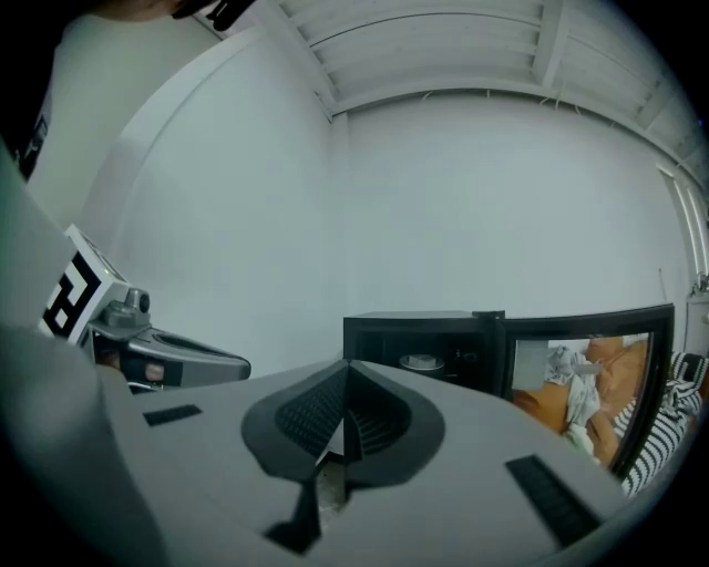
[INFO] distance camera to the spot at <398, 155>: 36.7in.
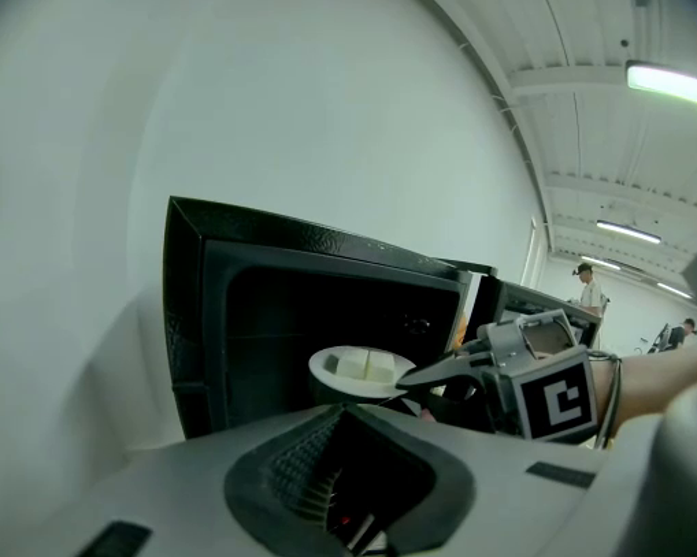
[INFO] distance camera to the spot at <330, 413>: 3.4in.
